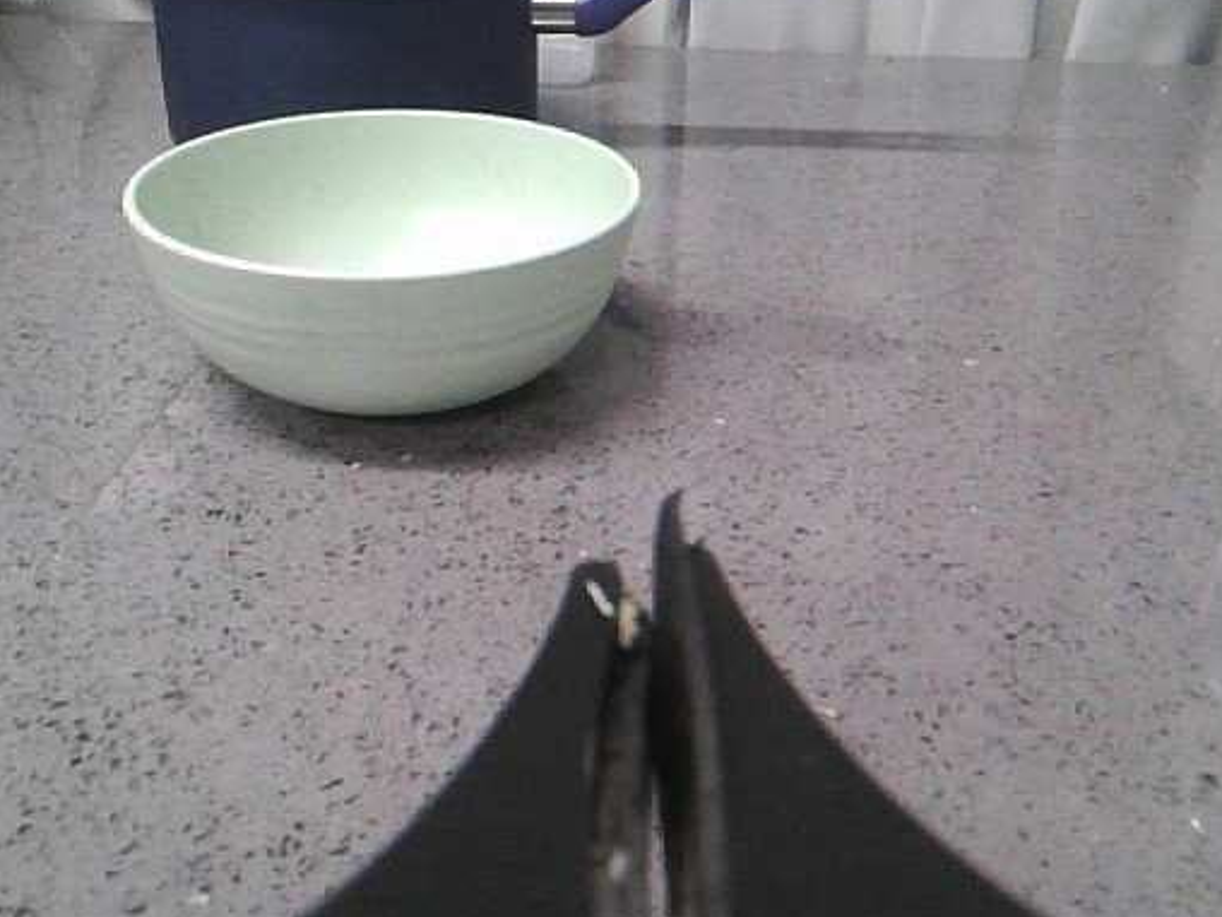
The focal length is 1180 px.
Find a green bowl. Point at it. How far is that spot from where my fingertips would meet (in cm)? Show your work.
Where the fingertips would meet: at (655, 648), depth ≈ 11.7 cm
Green bowl: at (383, 253), depth ≈ 38.1 cm
Ahead = object depth - fingertip depth = 38.1 - 11.7 = 26.4 cm
Right of the fingertips ≈ -8.1 cm
Down from the fingertips ≈ -5.4 cm
Distance = √(ahead² + right² + down²) = √(26.4² + (-8.1)² + (-5.4)²) = 28.1 cm
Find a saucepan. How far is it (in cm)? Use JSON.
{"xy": [342, 18], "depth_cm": 43.4}
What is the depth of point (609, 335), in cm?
36.8
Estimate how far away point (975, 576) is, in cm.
26.3
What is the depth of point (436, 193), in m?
0.384
